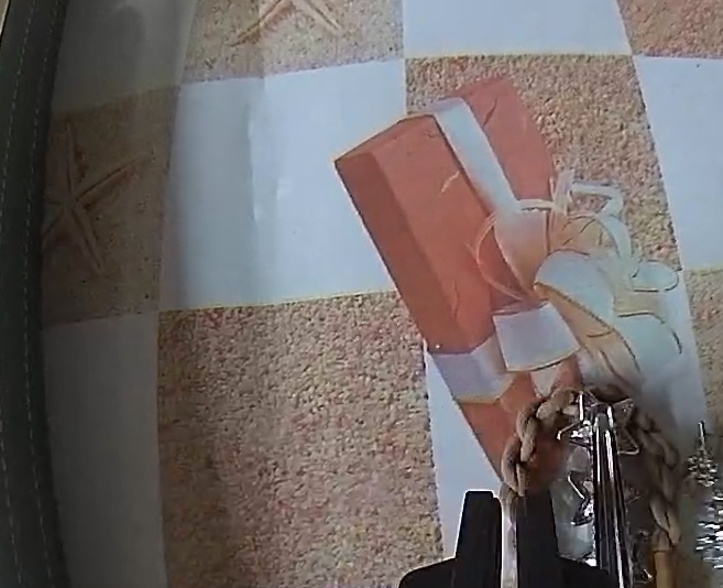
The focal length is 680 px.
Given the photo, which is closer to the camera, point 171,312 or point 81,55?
point 171,312

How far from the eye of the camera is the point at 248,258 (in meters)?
0.164

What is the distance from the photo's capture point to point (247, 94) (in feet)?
0.591

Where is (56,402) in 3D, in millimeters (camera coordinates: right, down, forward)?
(-78, 25, 158)

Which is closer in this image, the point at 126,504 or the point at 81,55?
the point at 126,504

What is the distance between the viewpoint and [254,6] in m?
0.192

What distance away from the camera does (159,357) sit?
0.519 feet

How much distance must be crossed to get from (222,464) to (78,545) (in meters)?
0.043

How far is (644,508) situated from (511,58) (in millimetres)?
121

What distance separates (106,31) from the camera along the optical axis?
196mm

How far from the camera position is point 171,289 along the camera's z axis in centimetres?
16.4

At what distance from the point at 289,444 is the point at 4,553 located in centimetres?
6.9

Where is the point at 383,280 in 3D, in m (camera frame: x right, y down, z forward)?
(0.005, -0.003, 0.158)

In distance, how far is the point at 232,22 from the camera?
190mm

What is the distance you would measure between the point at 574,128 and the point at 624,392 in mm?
70

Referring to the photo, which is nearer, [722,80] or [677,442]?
[677,442]

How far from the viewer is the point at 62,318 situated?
6.49 inches

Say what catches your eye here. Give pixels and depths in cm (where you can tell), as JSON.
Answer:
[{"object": "braided hair tie", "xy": [652, 464]}, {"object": "tray", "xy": [8, 242], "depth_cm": 15.3}]
